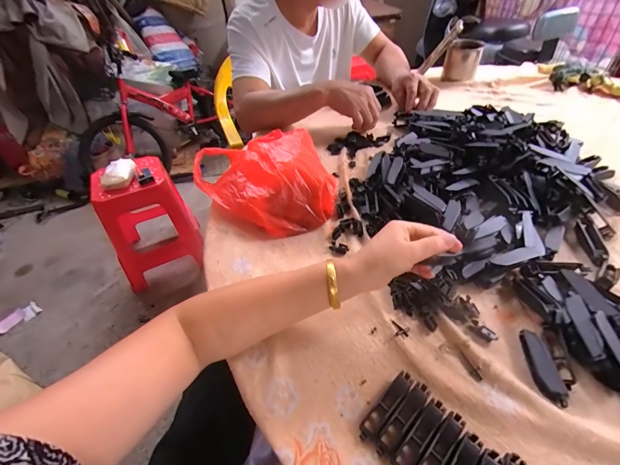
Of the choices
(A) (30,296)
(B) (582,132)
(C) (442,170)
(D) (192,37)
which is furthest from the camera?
(D) (192,37)

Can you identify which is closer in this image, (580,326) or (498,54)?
(580,326)

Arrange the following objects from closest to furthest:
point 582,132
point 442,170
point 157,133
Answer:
point 442,170
point 582,132
point 157,133

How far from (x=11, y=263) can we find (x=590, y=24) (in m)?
3.191

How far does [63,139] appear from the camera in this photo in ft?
4.741

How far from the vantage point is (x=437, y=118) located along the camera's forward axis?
0.644 m

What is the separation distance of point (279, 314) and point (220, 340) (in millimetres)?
68

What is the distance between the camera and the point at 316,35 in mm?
850

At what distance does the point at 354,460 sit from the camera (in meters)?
0.277

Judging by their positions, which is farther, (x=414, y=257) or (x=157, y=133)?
(x=157, y=133)

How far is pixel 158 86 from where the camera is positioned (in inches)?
60.96

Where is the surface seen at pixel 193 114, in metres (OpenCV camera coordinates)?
(-0.723, -0.735, 1.867)

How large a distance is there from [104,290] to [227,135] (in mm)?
835

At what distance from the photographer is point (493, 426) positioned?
0.285 m

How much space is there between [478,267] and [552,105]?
570mm

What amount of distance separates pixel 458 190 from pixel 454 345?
0.256m

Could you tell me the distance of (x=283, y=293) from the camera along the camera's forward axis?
0.326m

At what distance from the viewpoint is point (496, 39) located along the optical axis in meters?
1.584

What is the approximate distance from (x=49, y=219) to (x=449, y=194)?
1.860 meters

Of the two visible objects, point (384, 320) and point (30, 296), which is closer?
point (384, 320)

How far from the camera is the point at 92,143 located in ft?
5.125

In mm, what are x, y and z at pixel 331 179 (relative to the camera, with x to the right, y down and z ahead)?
(34, -85, 479)

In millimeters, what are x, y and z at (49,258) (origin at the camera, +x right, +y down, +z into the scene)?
(-1216, 120, 1401)
